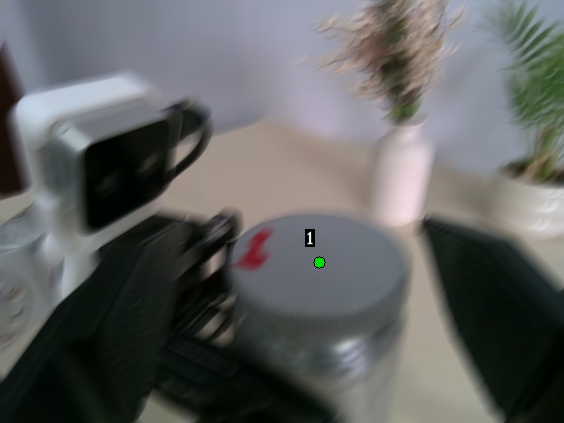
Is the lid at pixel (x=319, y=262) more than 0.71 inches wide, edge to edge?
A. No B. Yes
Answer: B.
